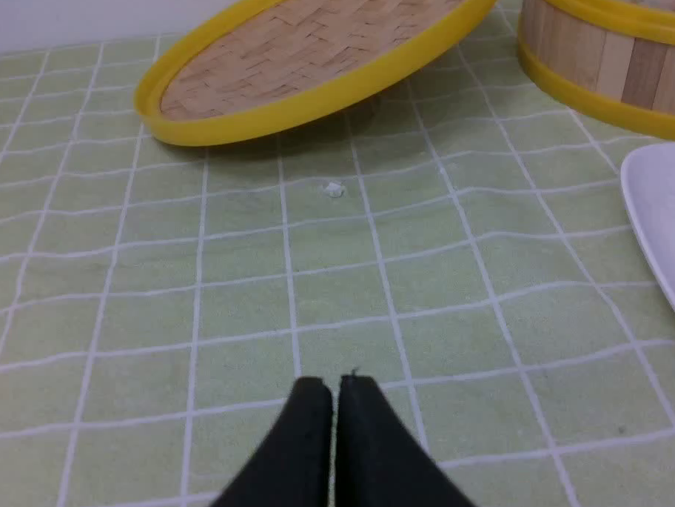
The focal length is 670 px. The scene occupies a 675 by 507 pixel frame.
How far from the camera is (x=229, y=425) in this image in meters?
0.275

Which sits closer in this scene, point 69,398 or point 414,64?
point 69,398

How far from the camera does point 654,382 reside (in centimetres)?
27.6

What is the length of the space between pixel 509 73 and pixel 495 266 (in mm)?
206

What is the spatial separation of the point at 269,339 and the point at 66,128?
267 millimetres

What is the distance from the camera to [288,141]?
1.439ft

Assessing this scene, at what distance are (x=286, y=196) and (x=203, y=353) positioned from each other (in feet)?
0.403

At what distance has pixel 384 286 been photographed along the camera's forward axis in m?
0.330

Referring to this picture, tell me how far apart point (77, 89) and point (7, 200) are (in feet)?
0.474

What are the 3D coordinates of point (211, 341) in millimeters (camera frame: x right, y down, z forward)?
(-59, 41, 311)

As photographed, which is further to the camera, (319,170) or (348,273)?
(319,170)

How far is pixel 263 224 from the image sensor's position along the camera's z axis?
375 millimetres

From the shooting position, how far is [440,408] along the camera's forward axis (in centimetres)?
27.4

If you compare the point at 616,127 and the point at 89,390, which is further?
the point at 616,127

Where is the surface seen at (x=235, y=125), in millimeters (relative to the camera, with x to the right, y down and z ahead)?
(-57, -71, 372)

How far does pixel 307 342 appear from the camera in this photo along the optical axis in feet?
1.004

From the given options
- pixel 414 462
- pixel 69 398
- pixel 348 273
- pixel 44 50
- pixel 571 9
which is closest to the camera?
pixel 414 462

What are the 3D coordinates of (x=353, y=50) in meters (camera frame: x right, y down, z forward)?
(0.011, -0.142, 0.470)

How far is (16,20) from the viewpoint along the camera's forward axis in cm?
57.5

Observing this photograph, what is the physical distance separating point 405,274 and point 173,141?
0.171 meters

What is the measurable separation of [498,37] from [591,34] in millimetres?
133

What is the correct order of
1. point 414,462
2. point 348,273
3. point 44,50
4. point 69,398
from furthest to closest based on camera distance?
point 44,50
point 348,273
point 69,398
point 414,462

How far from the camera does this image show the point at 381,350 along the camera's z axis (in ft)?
0.983
